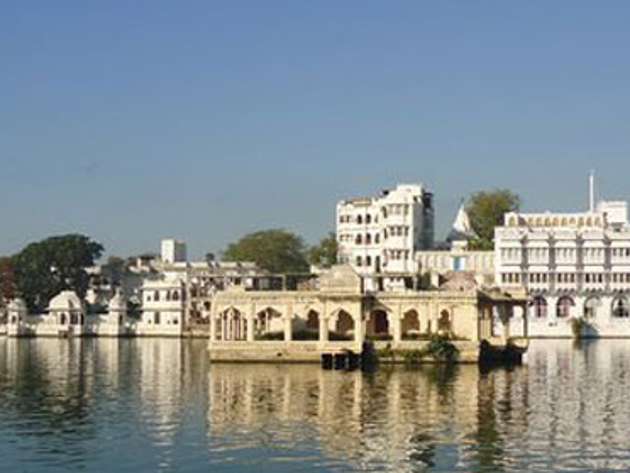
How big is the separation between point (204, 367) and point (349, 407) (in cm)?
2997

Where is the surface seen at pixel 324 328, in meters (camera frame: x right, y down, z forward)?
(0.71, 6.25, 78.93)

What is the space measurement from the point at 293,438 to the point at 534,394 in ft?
63.1

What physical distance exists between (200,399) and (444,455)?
71.9ft

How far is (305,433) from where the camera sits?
1673 inches

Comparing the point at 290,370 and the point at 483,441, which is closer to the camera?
the point at 483,441

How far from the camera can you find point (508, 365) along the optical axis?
77.6 metres

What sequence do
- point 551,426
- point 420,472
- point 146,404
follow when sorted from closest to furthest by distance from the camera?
point 420,472 < point 551,426 < point 146,404

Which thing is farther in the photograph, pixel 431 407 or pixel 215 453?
pixel 431 407

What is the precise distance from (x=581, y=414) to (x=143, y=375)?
110 feet

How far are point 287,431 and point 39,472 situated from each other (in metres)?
10.8

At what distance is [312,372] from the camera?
73560 millimetres

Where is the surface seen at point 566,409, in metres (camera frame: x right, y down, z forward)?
(10.84, 7.48, 48.76)

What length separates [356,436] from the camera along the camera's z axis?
41.1 m

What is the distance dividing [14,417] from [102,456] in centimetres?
1280

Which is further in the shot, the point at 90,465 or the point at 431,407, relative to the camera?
the point at 431,407

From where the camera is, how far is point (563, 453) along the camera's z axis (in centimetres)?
3599

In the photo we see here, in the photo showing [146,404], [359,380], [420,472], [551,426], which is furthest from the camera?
[359,380]

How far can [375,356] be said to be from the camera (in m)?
76.7

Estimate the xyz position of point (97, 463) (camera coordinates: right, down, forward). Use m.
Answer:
(-6.53, 6.90, 35.99)

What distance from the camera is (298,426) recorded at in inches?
1757

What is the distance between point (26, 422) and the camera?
47045 mm

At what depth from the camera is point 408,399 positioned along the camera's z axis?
2148 inches
